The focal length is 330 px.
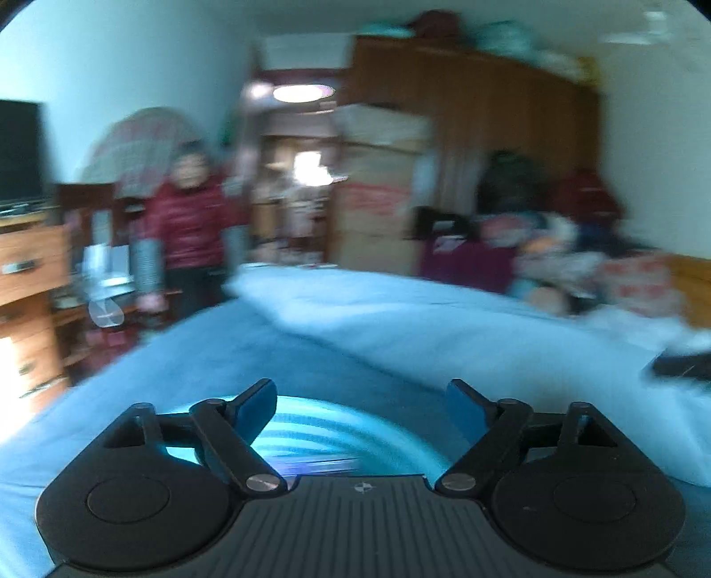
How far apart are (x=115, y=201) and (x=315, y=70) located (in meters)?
1.933

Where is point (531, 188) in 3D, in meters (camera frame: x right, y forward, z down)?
(0.945, 1.616, -0.648)

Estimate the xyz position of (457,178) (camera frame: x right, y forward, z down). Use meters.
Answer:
(0.623, 2.027, -0.824)

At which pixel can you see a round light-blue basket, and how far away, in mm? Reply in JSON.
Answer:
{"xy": [337, 427], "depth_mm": 449}

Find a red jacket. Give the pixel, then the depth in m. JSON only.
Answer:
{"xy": [187, 227], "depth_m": 1.461}

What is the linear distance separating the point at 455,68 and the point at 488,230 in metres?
1.242

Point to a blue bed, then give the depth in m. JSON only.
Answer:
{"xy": [275, 351], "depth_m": 0.841}

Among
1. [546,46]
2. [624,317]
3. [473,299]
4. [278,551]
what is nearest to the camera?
[278,551]

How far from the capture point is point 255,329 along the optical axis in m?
0.957

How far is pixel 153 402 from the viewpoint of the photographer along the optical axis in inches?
20.58

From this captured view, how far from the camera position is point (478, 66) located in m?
1.794

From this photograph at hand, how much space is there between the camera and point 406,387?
30.42 inches

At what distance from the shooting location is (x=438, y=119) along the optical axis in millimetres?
1935

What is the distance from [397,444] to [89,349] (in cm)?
142.9

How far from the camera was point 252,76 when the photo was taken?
1909mm

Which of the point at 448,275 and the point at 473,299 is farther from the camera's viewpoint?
the point at 448,275

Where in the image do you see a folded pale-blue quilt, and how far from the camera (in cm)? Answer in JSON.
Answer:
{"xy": [444, 319], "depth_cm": 77.2}

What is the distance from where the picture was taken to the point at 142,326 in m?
1.415

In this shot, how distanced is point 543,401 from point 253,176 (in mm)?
2740

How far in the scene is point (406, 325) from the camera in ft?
2.576

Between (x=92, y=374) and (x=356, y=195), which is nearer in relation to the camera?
(x=92, y=374)
